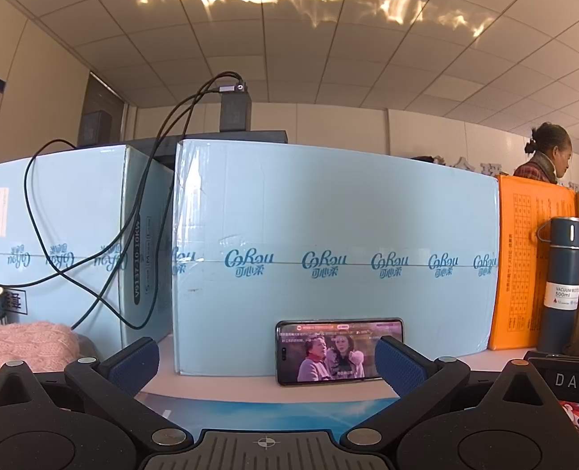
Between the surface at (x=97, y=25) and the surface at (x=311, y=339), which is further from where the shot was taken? surface at (x=97, y=25)
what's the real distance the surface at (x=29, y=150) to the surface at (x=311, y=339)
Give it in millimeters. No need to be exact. 2839
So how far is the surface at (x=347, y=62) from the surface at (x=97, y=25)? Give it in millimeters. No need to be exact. 2368
